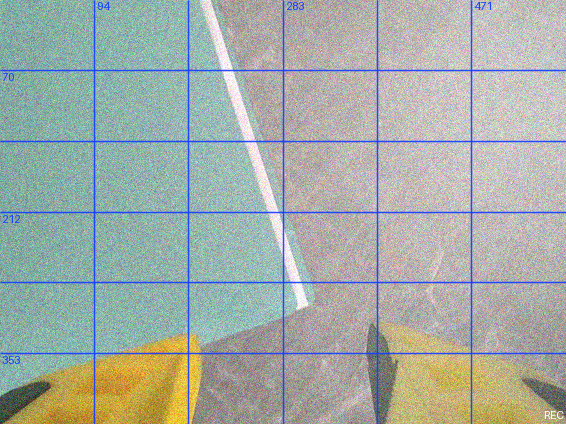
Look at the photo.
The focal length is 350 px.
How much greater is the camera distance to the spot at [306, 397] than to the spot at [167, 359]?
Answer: Close to 5.4 in.
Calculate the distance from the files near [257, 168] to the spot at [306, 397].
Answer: 5.8 in or so.
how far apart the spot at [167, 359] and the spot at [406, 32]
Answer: It's about 10.4 in.
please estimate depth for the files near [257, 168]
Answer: The depth is 8.9 in.
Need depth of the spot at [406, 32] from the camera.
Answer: The camera is 9.7 in from the spot at [406, 32].
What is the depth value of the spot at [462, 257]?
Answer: Close to 9.0 in.
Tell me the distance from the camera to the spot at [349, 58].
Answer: 9.5 in from the camera.
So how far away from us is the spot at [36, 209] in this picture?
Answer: Its depth is about 8.4 in.
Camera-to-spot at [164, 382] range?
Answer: It's about 2.7 in away.
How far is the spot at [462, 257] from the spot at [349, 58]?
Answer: It's about 6.1 in.
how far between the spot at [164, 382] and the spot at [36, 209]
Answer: About 7.7 in apart.
